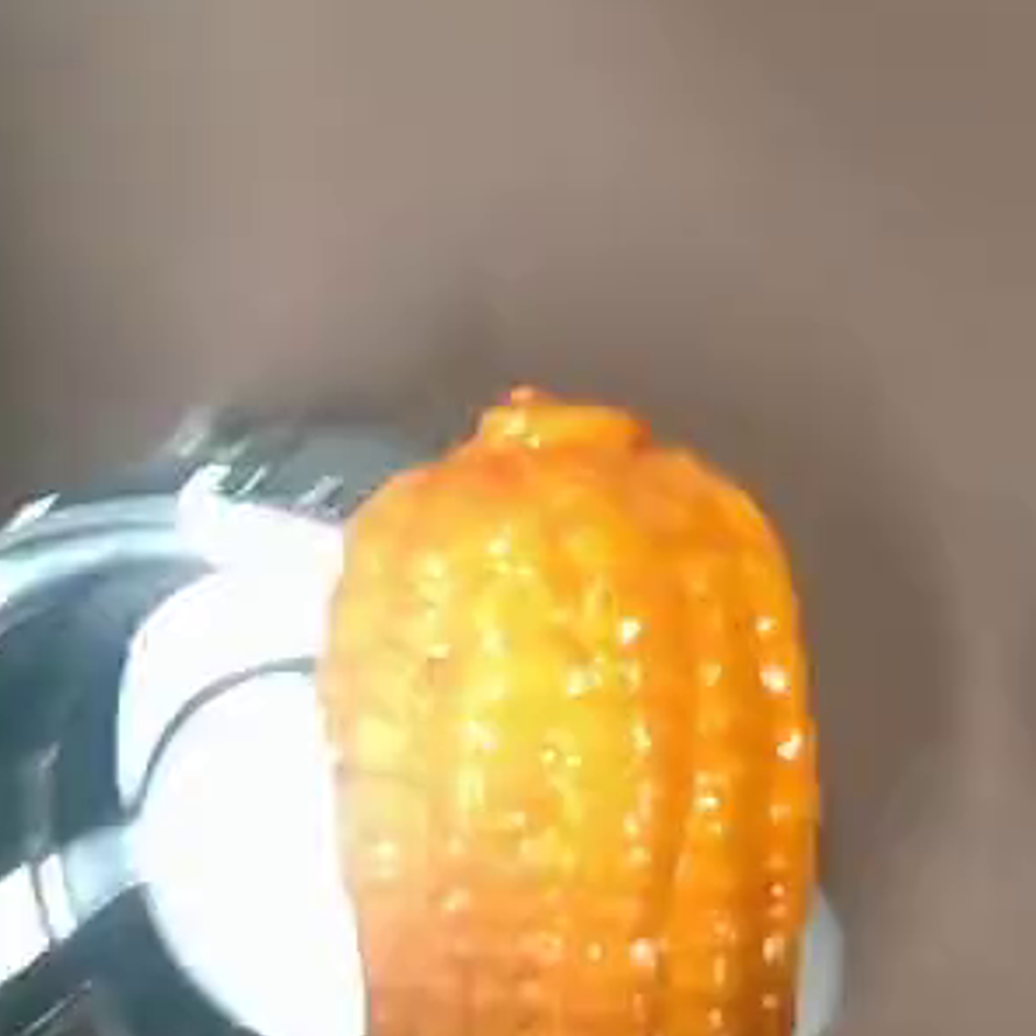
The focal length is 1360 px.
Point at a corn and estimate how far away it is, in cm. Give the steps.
Position in the image: (565, 894)
Edge pixels: (351, 901), (810, 901)
Size in the image = 810 - 351 = 459 px
Actual size: about 4.3 cm
Depth = focal length * actual size / size in the image = 1360 * 4.3 / 459 = 12.7 cm
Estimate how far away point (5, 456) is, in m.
0.465
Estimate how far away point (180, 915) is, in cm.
42.2
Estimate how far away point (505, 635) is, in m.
0.119
